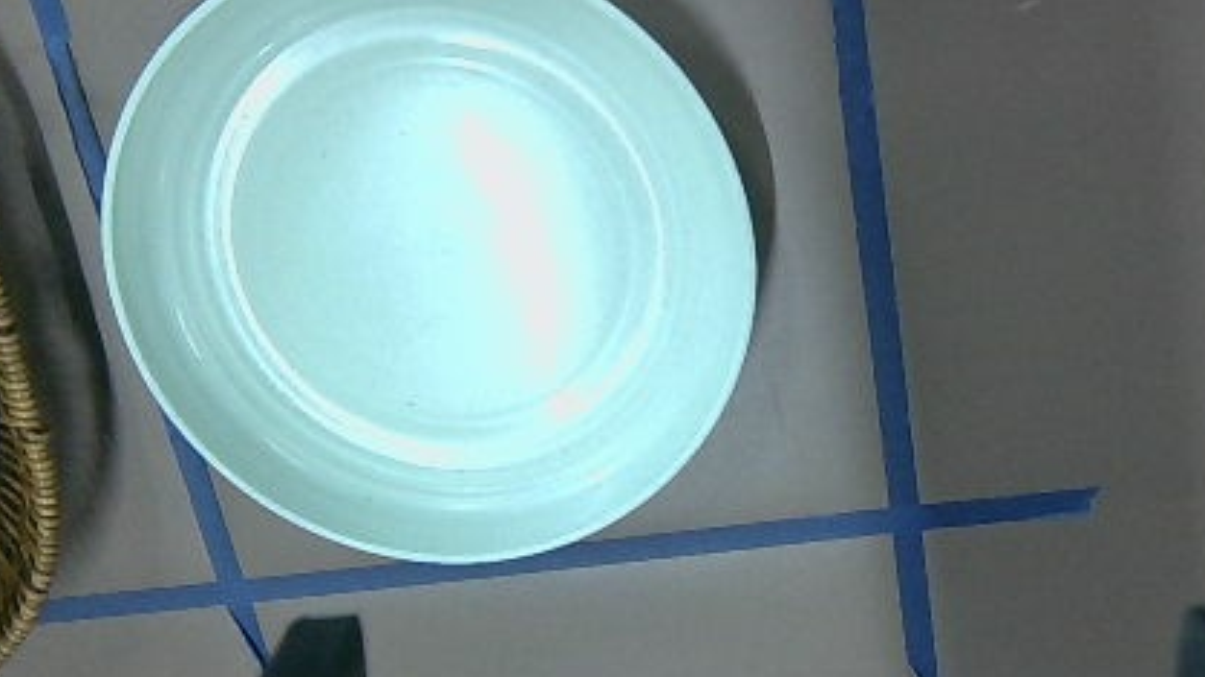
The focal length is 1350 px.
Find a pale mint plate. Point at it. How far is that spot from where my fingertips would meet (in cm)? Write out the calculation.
Where the fingertips would meet: at (767, 643), depth ≈ 15.9 cm
Pale mint plate: at (433, 260), depth ≈ 41.9 cm
Forward = object depth - fingertip depth = 41.9 - 15.9 = 26.0 cm
Right of the fingertips ≈ -8.5 cm
Down from the fingertips ≈ -5.6 cm
Distance = √(forward² + right² + down²) = √(26.0² + (-8.5)² + (-5.6)²) = 27.9 cm
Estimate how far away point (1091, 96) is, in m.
0.392
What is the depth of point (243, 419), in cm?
43.3
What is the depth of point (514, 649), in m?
0.480
